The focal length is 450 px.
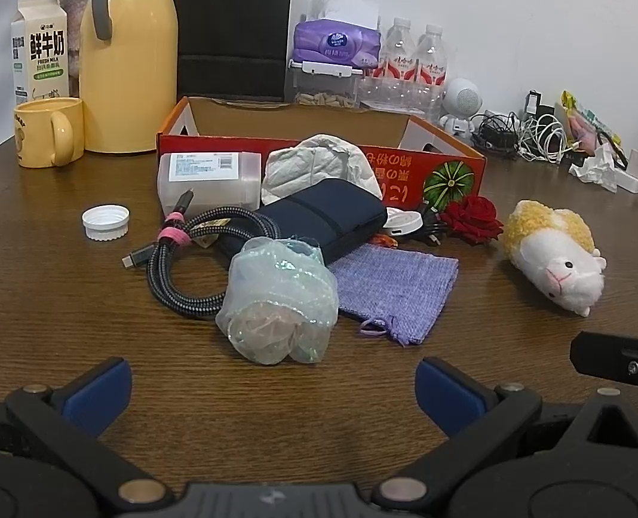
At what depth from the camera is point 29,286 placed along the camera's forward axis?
265mm

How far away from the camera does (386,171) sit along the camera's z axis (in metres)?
0.419

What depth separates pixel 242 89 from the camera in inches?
26.19

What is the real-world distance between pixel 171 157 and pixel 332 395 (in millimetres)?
228

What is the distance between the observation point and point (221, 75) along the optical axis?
65.1 cm

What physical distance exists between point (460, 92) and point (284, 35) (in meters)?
0.365

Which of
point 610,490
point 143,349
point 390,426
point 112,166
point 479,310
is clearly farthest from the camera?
point 112,166

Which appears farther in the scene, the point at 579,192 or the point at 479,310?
the point at 579,192

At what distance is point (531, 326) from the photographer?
303 millimetres

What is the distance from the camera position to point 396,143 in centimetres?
64.4

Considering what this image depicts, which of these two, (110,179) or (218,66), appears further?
(218,66)

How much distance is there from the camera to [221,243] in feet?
1.042

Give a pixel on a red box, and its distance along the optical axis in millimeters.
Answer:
(445, 175), 433 millimeters

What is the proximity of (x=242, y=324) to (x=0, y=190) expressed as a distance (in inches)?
15.17

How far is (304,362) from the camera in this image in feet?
0.784

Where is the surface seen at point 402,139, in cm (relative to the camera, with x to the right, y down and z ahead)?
(12.6, -17.6, 64.0)

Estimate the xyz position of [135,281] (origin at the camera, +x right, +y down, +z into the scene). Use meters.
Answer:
(-0.127, 0.016, 0.292)
